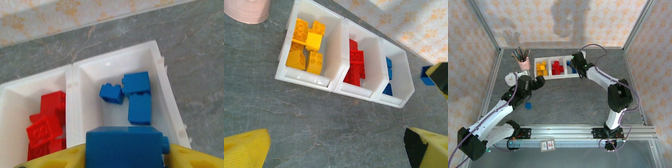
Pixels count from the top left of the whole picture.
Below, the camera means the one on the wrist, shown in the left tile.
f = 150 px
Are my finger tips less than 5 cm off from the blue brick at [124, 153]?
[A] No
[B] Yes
B
